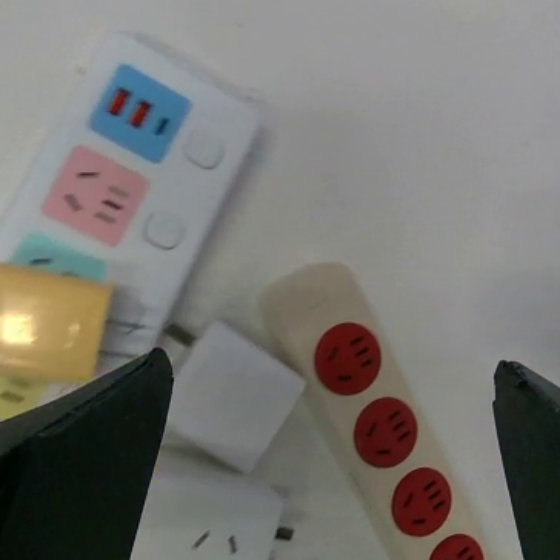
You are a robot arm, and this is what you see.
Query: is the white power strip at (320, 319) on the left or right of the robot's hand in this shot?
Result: Left.
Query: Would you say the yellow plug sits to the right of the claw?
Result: No.
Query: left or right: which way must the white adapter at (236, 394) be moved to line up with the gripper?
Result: Right.
